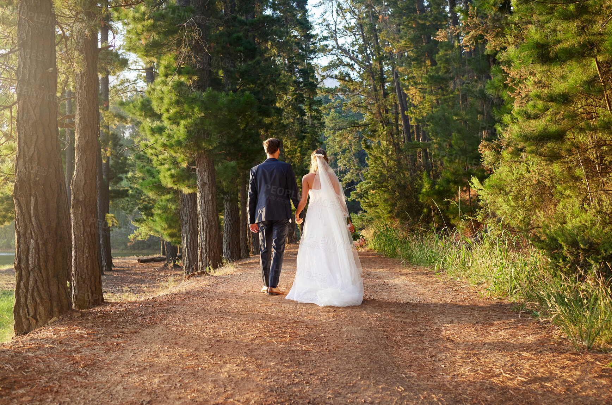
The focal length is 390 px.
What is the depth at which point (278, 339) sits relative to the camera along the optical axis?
3666mm

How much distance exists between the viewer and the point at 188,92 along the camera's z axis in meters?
9.61

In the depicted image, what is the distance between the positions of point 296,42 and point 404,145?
24.3 feet

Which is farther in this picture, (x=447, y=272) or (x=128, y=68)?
(x=128, y=68)

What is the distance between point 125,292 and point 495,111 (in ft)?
36.6

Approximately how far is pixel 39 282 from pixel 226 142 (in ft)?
22.6

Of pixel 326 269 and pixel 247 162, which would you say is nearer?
pixel 326 269

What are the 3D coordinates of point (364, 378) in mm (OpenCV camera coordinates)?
(426, 1283, 2838)

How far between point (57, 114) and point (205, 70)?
19.6ft

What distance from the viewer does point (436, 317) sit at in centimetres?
453

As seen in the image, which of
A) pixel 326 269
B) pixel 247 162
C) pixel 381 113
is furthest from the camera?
pixel 381 113

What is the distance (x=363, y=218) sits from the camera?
23.2 metres

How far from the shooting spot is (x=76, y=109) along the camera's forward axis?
5648 millimetres

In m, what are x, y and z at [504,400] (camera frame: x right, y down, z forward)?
(1.28, 1.28, 2.51)

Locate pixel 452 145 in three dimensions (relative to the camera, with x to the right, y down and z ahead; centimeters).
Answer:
(437, -170, 1162)

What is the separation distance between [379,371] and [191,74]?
8380mm

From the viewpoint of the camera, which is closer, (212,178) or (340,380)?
(340,380)

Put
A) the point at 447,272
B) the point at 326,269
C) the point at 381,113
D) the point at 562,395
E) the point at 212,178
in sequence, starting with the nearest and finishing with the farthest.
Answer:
the point at 562,395 < the point at 326,269 < the point at 447,272 < the point at 212,178 < the point at 381,113

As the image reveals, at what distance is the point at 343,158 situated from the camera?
30.4 meters

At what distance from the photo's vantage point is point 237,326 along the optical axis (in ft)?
13.4

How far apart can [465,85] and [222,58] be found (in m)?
7.57

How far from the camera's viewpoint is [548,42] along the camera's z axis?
5.23 meters

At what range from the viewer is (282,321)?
4230mm
